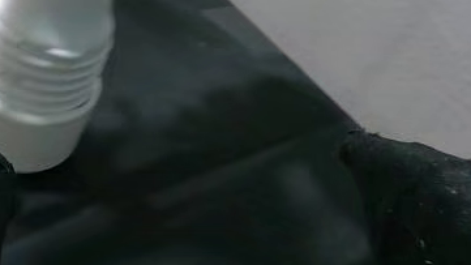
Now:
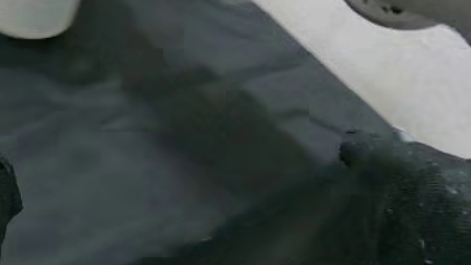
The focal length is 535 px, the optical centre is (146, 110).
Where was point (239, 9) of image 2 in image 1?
[265, 63]
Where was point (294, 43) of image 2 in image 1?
[326, 102]
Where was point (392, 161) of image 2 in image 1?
on the gripper
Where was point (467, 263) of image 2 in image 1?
on the gripper
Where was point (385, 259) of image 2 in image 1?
on the gripper
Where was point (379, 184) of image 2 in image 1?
on the gripper
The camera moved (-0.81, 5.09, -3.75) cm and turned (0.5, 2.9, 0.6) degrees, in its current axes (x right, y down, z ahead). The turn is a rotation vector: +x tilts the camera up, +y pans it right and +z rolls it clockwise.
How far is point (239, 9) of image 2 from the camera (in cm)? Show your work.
In image 1: (265, 63)
Lens distortion: small
Without the rotation = (265, 63) rotated by (-0.5, -2.9, -0.6) degrees = (236, 67)
Parallax in y = 67 - 9 = 58 px
Pixels from centre = 67 - 110 = -43 px
Depth = (focal length * move down - pixels from centre * move ahead) / parallax = (535 * 5.09 - (-43) * (-3.75)) / 58 = (2723.15 - 161.25) / 58 = 2561.9 / 58 = 44.2 cm
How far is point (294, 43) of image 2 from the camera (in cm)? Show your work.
In image 1: (326, 102)
Lens distortion: small
Without the rotation = (326, 102) rotated by (-0.5, -2.9, -0.6) degrees = (296, 105)
Parallax in y = 105 - 43 = 62 px
Pixels from centre = 105 - 110 = -5 px
Depth = (focal length * move down - pixels from centre * move ahead) / parallax = (535 * 5.09 - (-5) * (-3.75)) / 62 = (2723.15 - 18.75) / 62 = 2704.4 / 62 = 43.6 cm
